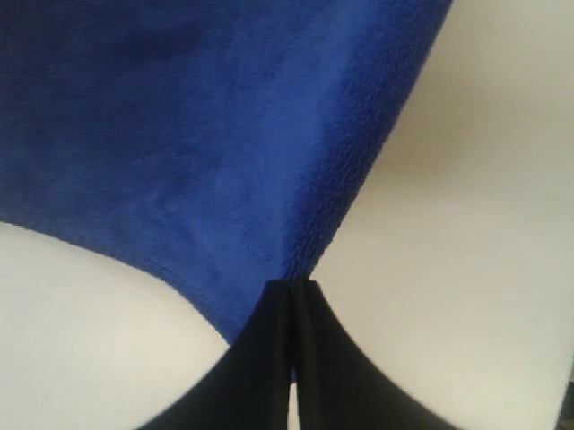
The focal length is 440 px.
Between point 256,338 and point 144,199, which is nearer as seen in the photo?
point 256,338

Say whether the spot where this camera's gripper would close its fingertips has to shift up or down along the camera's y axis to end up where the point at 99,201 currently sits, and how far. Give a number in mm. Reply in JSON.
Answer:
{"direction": "up", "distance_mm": 29}

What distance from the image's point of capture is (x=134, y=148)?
0.648 feet

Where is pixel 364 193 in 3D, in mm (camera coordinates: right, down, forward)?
(38, -1, 209)

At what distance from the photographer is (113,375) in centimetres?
20.7

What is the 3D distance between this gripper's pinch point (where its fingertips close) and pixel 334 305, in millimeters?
97

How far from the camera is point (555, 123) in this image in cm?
21.3

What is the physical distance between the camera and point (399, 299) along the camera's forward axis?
0.213m

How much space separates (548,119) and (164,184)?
0.183m

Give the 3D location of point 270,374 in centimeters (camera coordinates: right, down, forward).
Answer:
(-0.3, 3.0, 7.4)

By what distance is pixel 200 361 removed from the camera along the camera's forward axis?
209mm

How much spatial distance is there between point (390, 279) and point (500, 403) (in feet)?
0.274

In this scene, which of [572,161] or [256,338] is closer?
[256,338]

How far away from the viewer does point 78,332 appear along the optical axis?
204mm

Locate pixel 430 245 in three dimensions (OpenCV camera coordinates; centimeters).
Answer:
(6.9, 2.4, 21.3)

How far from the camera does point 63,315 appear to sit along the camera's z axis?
8.01 inches

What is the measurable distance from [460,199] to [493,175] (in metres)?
0.020

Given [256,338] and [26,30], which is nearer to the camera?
[256,338]

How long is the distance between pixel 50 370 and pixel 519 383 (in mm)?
224

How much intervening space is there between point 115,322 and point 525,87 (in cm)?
22.1

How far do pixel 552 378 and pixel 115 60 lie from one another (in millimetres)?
257

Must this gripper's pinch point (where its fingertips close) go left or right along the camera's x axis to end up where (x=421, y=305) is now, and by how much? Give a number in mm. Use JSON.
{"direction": "right", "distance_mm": 64}

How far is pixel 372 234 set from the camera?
211mm

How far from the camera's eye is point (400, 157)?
20.9cm

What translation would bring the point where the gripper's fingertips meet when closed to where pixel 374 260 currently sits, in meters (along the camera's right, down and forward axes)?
(0.041, -0.001, 0.092)
